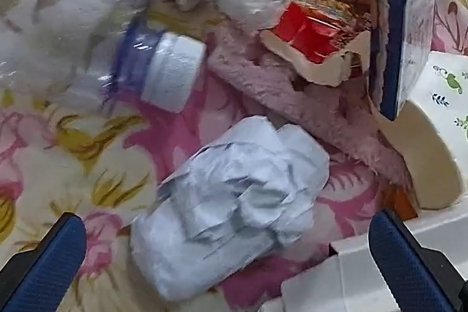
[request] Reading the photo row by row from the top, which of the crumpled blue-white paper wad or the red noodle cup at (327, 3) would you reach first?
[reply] the red noodle cup
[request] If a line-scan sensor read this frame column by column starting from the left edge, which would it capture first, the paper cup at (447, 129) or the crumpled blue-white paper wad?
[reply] the crumpled blue-white paper wad
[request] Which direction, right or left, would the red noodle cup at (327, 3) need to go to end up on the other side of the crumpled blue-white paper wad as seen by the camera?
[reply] left
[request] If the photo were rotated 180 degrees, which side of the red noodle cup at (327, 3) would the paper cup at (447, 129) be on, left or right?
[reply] left
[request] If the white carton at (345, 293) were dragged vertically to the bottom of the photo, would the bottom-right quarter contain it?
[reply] yes
